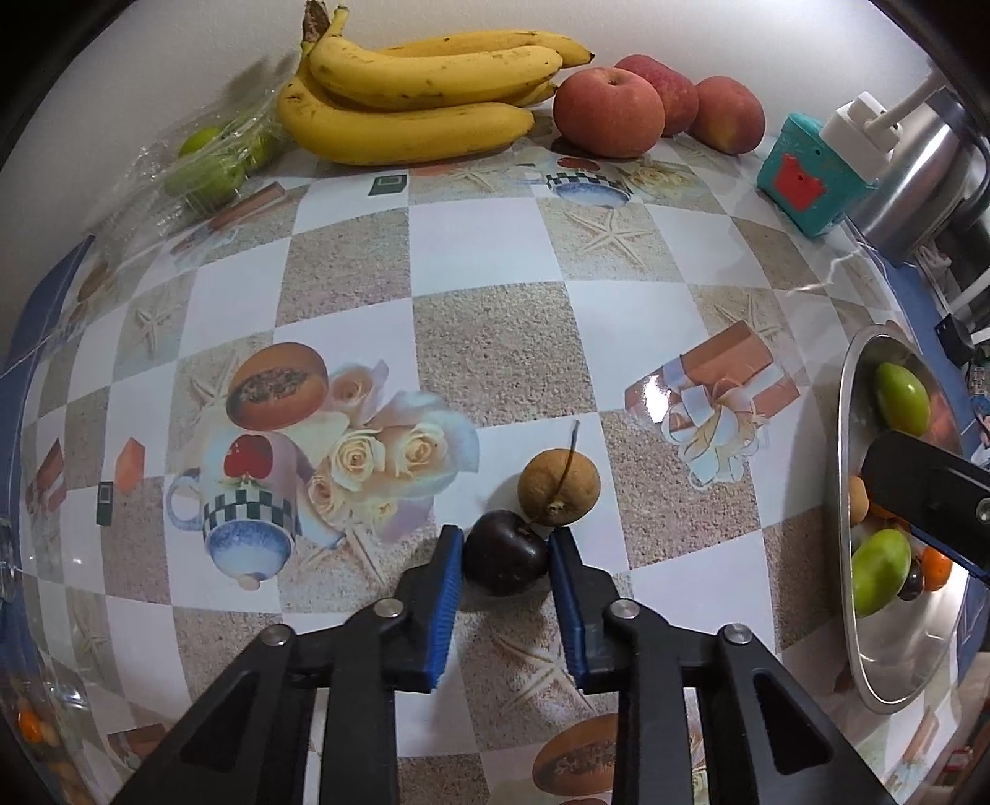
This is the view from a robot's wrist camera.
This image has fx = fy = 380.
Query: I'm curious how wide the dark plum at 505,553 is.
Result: 1.0 inches
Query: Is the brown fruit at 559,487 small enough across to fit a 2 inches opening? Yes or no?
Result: yes
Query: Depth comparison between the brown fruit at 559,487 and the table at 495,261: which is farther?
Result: the table
